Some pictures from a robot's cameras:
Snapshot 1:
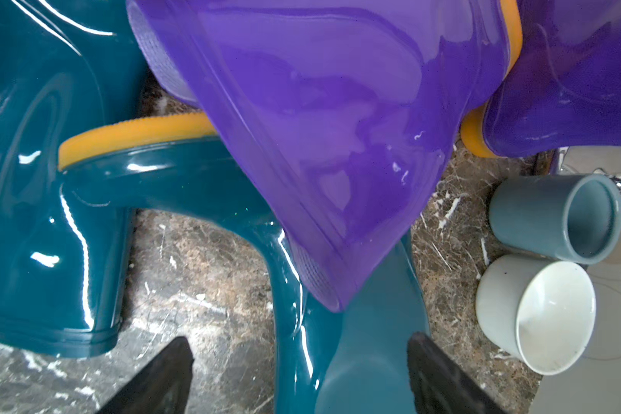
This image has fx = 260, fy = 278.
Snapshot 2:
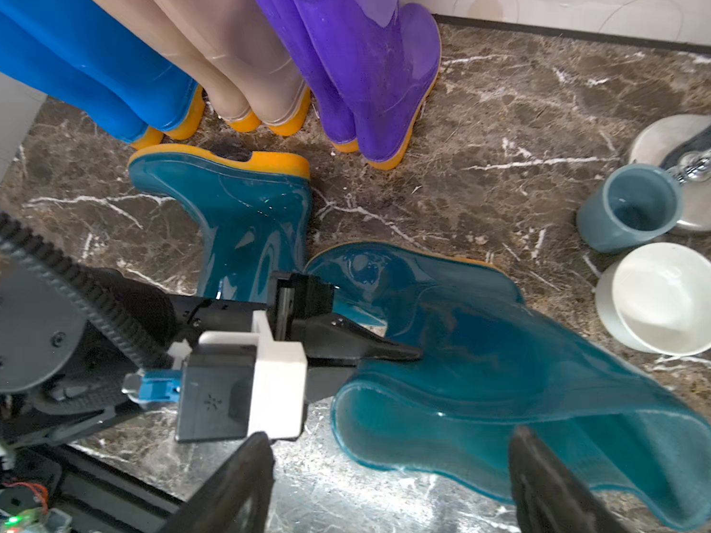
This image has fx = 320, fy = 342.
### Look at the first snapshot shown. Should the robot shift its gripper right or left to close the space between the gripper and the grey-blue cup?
right

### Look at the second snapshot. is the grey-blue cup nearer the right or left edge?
right

